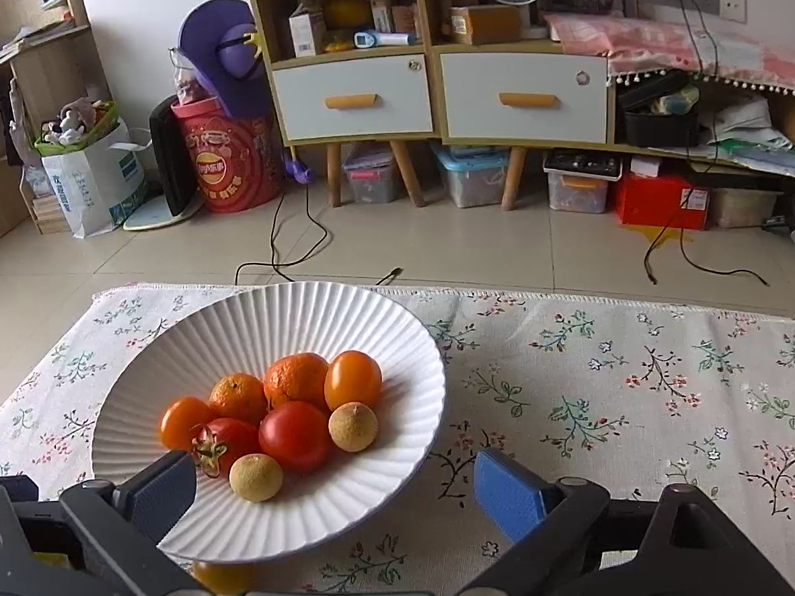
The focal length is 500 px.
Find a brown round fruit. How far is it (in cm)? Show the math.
Location: (352, 427)
Edge pixels: (332, 440), (373, 413)
Apparent span = sqrt((373 - 332)**2 + (440 - 413)**2) = 49 px
Actual span ~ 2.3 cm
Depth = focal length * actual span / apparent span = 500 * 2.3 / 49 = 23.5 cm
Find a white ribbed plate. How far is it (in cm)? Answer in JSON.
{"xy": [255, 327], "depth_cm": 32.7}
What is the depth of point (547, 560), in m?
0.062
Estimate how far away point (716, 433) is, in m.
0.222
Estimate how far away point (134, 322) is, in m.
0.415
